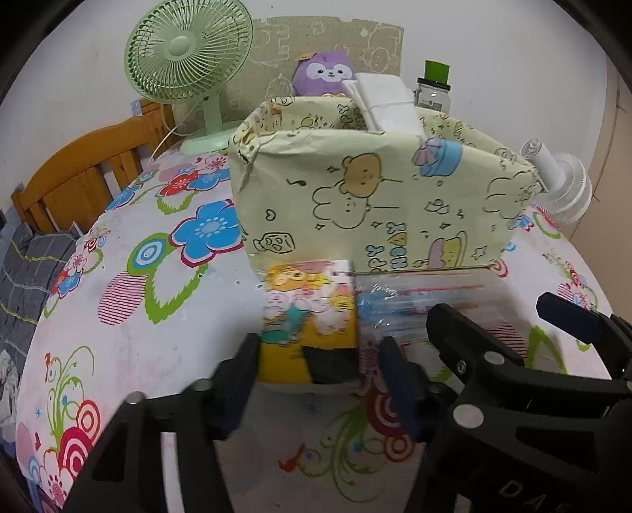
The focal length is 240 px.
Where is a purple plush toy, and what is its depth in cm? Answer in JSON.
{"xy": [319, 75], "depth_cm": 35.0}
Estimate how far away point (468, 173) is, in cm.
10.4
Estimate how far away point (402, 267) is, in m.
0.159
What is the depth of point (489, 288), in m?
0.160
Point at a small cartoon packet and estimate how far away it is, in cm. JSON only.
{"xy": [308, 337], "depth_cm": 10.9}
